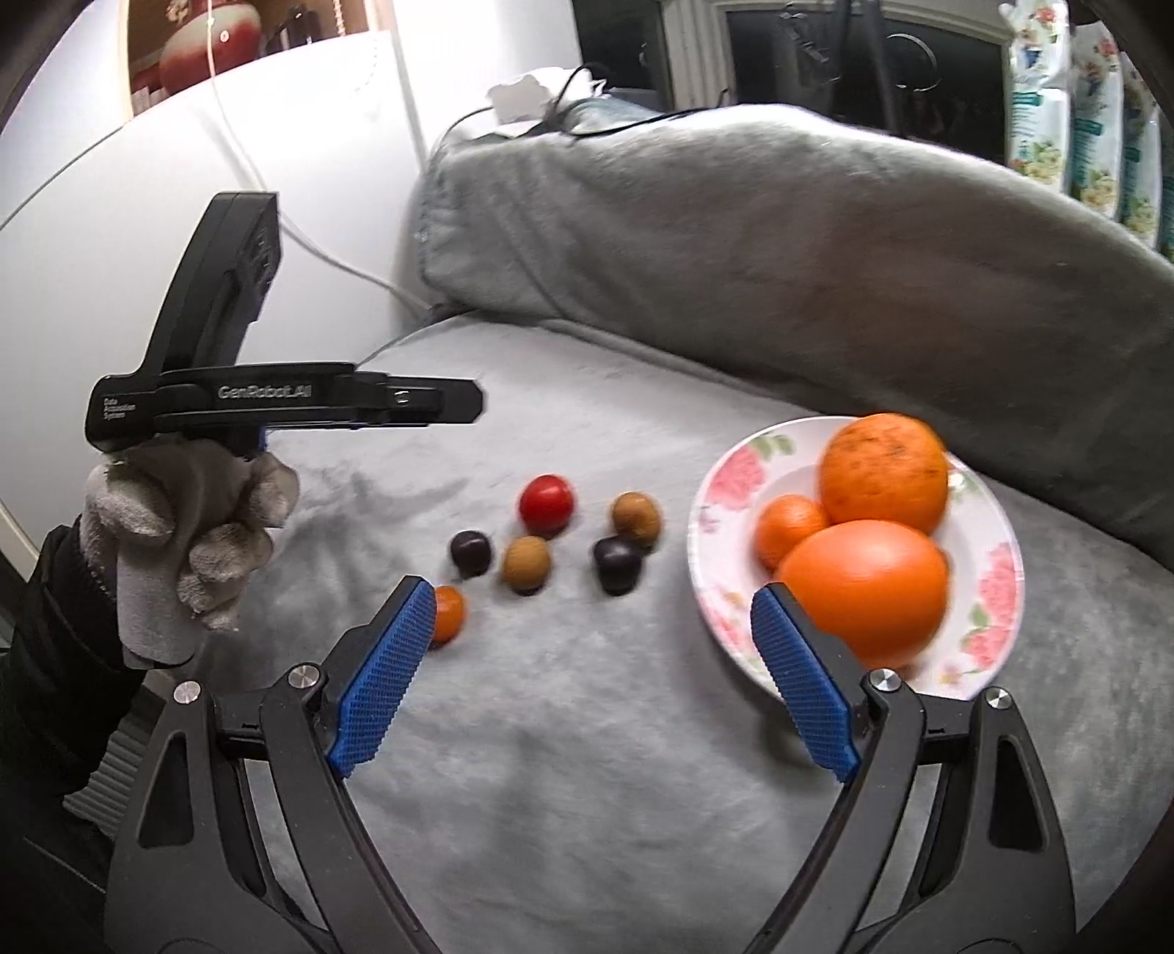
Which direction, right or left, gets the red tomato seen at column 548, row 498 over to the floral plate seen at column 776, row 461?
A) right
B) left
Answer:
A)
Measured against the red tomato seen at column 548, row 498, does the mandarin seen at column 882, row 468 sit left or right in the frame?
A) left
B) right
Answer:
B)
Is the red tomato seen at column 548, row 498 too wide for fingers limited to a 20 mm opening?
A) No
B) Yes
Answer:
B)
